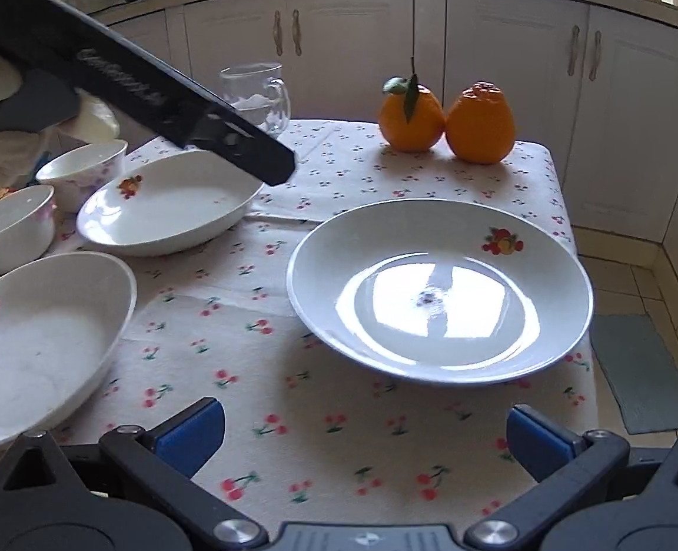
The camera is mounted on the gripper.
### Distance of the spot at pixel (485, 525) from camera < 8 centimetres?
Yes

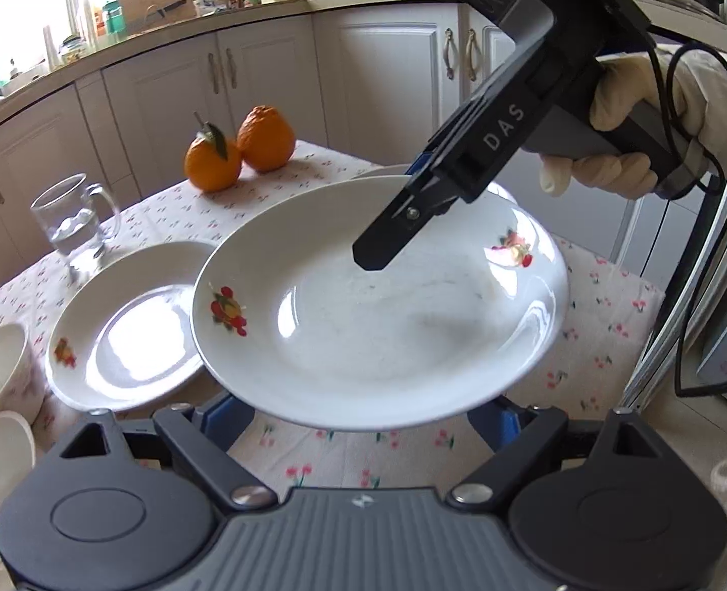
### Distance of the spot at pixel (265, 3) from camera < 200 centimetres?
Yes

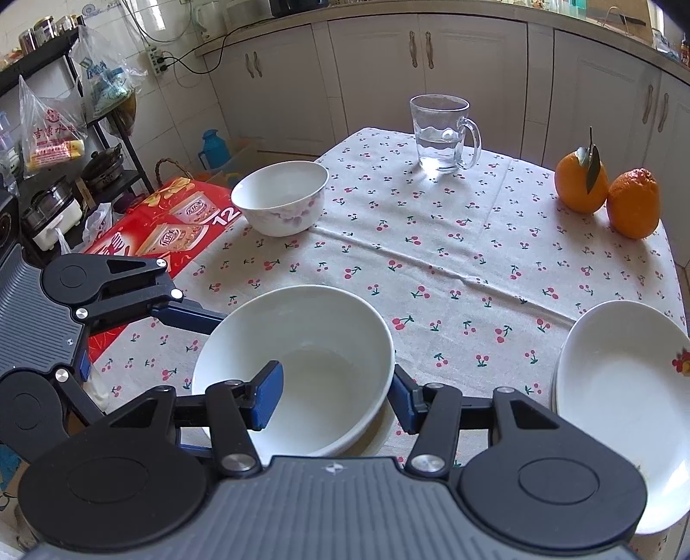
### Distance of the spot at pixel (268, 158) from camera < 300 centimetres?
Yes

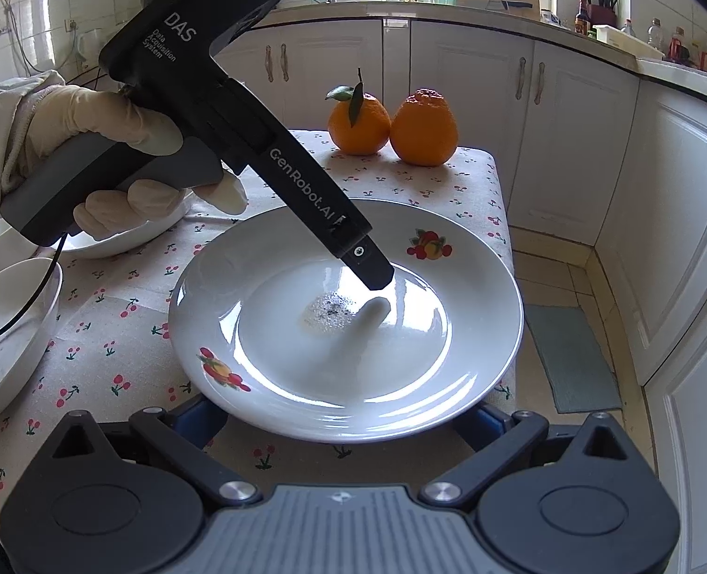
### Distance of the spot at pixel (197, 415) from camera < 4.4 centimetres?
No

